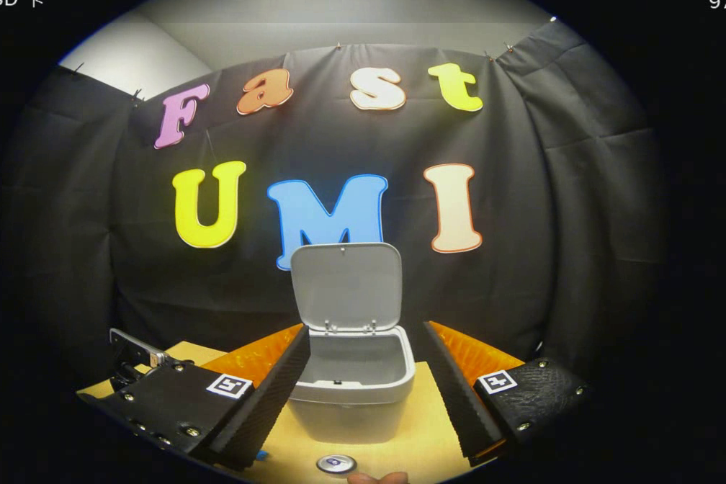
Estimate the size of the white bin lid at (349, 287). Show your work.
True span ≈ 19.0 cm
Endpoints: (293, 287), (401, 287)
Apparent span = 401 - 293 = 108 px
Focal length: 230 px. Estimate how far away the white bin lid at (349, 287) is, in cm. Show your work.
Depth = focal length × true span / apparent span = 230 × 19.0 / 108 = 40.5 cm
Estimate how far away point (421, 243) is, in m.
0.67
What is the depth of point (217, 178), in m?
0.59
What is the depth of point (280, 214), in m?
0.62
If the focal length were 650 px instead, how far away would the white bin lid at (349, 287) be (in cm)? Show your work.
Depth = focal length × true span / apparent span = 650 × 19.0 / 108 = 114.4 cm
